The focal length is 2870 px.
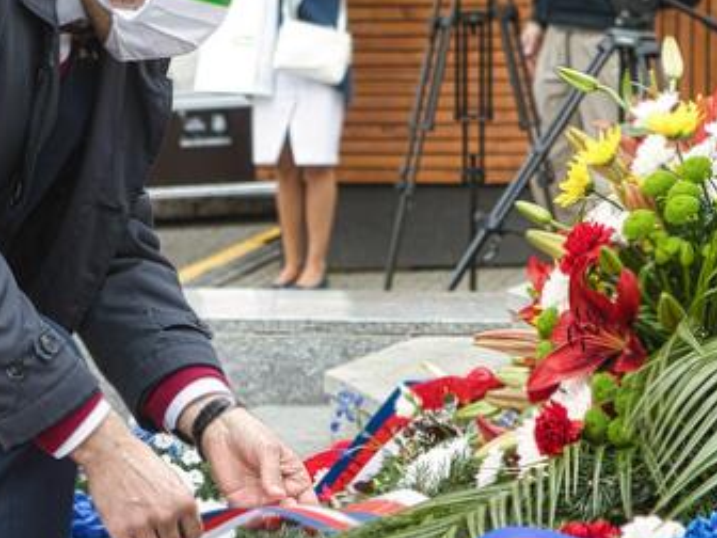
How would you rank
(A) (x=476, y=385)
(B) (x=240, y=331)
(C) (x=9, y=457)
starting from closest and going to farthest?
(C) (x=9, y=457) → (A) (x=476, y=385) → (B) (x=240, y=331)

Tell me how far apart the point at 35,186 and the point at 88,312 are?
274 mm

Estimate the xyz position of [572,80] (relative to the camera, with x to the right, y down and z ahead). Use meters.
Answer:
(0.37, -0.32, 4.98)

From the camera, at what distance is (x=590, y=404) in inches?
185

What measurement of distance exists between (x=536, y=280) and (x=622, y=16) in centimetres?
397

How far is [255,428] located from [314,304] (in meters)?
4.38

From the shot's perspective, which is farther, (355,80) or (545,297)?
(355,80)

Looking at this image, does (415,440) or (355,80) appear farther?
(355,80)

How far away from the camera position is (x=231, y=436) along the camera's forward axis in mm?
3630

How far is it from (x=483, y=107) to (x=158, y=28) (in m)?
7.58

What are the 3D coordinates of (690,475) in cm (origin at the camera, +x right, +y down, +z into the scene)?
(50, 31, 440)

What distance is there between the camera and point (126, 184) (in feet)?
11.9

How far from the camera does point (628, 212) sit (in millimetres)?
4865

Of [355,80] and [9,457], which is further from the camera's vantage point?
[355,80]

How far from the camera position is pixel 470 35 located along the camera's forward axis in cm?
1206

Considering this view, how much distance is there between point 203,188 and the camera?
13.8m

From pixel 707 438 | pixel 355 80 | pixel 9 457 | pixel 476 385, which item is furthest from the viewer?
pixel 355 80

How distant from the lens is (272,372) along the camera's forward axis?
7701 mm

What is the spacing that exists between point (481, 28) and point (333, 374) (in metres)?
4.59

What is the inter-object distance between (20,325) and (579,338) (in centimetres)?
174

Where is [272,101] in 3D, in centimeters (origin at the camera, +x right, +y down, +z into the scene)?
(-33, -63, 1079)

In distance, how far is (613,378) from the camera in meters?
4.68

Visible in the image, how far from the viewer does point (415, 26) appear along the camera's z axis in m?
12.1
